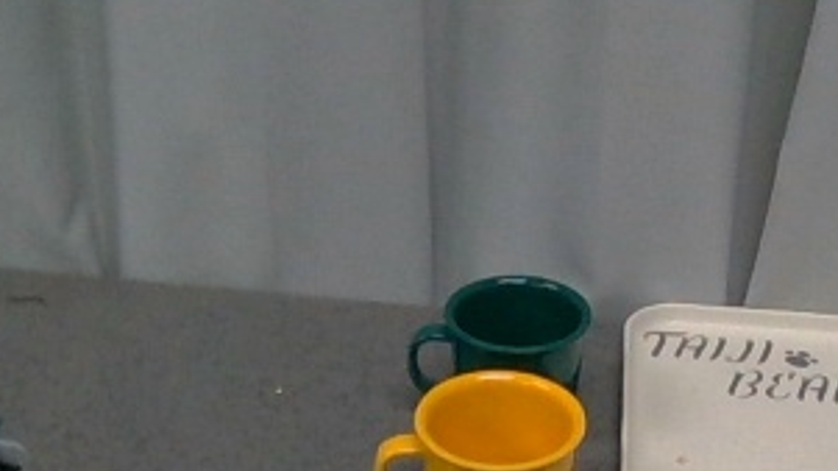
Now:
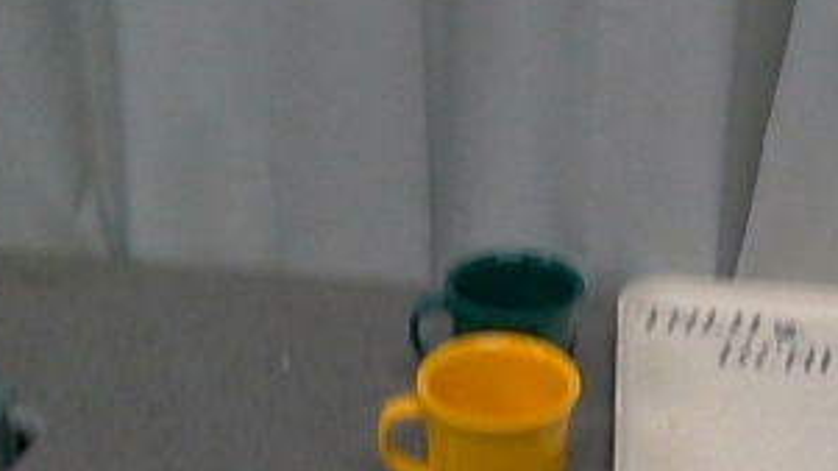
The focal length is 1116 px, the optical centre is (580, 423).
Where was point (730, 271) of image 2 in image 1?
[741, 298]
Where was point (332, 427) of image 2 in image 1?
[327, 461]
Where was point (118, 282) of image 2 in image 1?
[109, 303]
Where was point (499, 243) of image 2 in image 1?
[502, 270]
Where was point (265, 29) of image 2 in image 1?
[262, 45]
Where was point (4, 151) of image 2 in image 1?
out of view
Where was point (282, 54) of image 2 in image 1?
[279, 70]
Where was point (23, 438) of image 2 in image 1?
[6, 469]
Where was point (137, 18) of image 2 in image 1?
[130, 32]
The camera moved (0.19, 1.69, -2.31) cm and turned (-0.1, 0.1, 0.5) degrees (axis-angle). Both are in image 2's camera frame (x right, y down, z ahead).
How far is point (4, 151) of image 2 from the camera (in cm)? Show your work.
In image 1: out of view, so can't triangulate
Depth by eye ≈ 71.0 cm
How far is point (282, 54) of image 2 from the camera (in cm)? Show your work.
In image 1: (279, 70)
Lens distortion: small
Corrected for the turn = (279, 70) rotated by (0.1, -0.1, -0.5) degrees = (274, 70)
Parallax in y = 70 - 54 = 16 px
Pixels from centre = 70 - 423 = -353 px
Depth = (focal length × move down - pixels from centre × move ahead) / parallax = (1116 × 1.69 - (-353) × (-2.31)) / 16 = (1886.04 - 815.43) / 16 = 1070.61 / 16 = 66.9 cm
